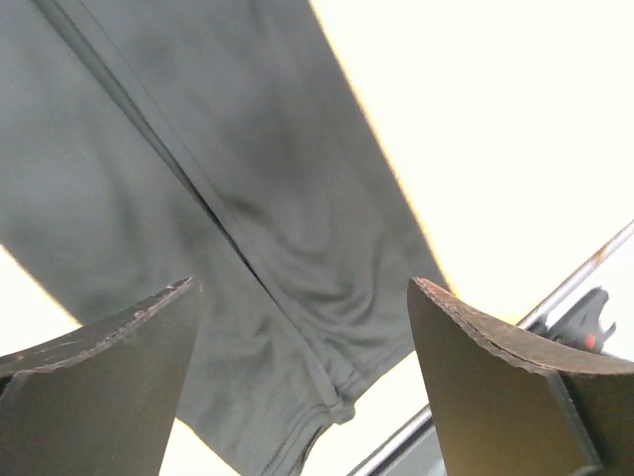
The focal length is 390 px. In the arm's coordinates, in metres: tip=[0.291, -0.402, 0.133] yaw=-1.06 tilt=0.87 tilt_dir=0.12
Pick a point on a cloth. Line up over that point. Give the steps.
Cloth: at (247, 198)
Going straight down, the gripper lands at: (238, 251)
Error right in the picture ≈ 0.006 m
Error up in the picture ≈ 0.033 m
Picture right, in the arm's axes = (cos(yaw), sin(yaw)) = (cos(-1.06), sin(-1.06)) = (0.489, -0.872)
Picture up, in the arm's axes = (-sin(yaw), cos(yaw)) = (0.872, 0.489)
Move = error right × picture right + error up × picture up = 0.006 × (0.489, -0.872) + 0.033 × (0.872, 0.489) = (0.032, 0.011) m
Goal = tip + move = (0.291, -0.402) + (0.032, 0.011) = (0.323, -0.391) m
Distance to move = √(0.032² + 0.011²) = 0.034 m
Lined up before moving (within 0.02 m)? 0.034 ≥ 0.02, so no
